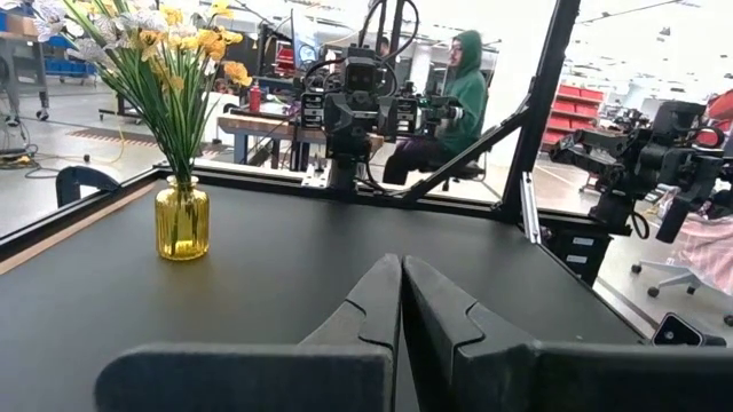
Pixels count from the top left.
From where the picture was taken, the vase at (181, 200) is about 17.7 inches away.
Judging from the image, the vase at (181, 200) is about 3.8 inches long.
